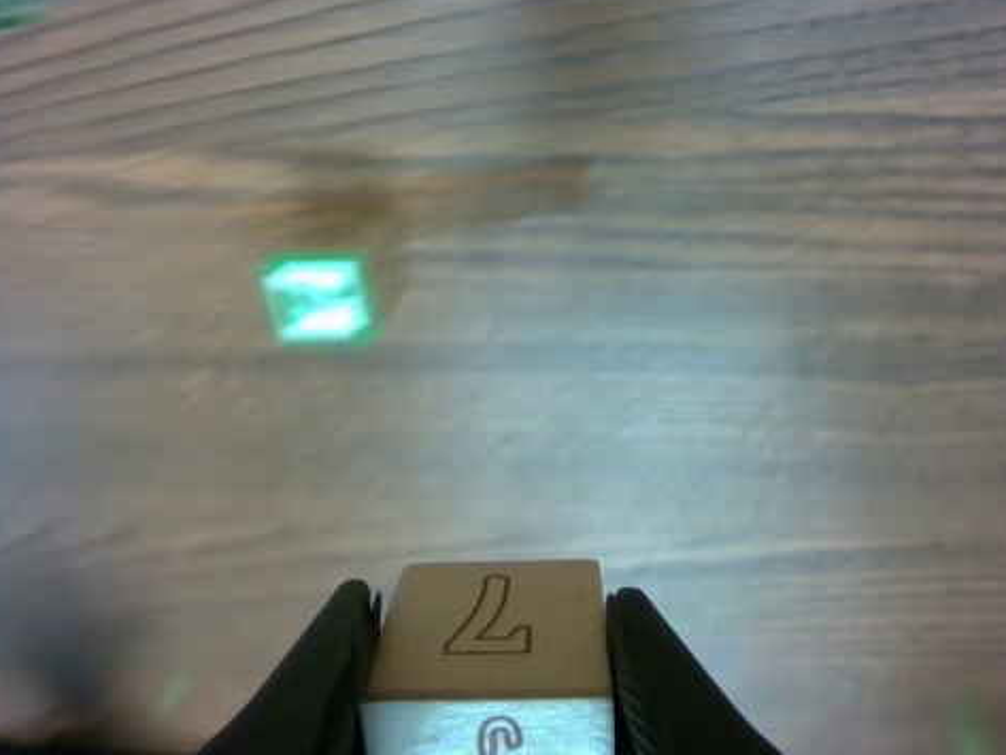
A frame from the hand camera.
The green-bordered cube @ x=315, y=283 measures 3.1 cm across.
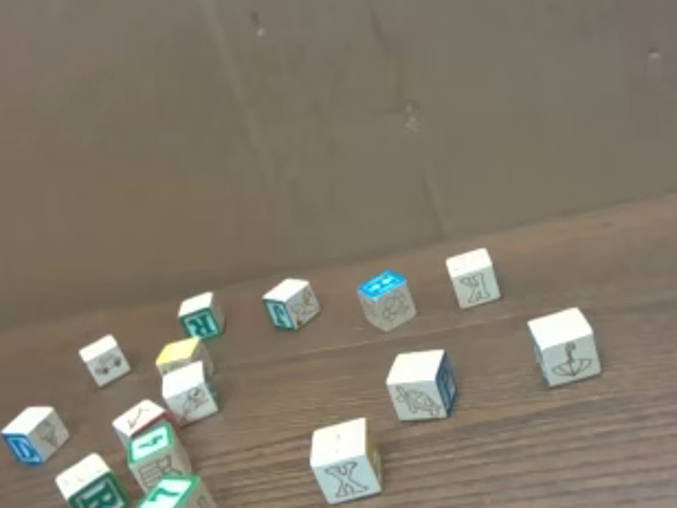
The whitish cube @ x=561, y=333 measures 3.3 cm across.
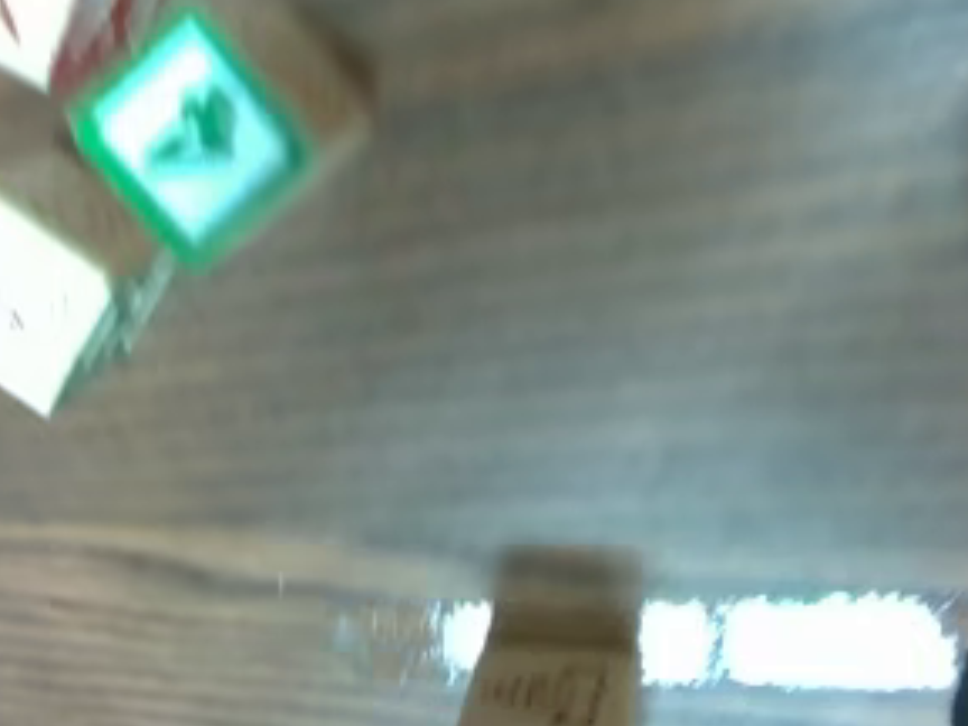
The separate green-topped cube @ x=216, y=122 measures 3.9 cm across.
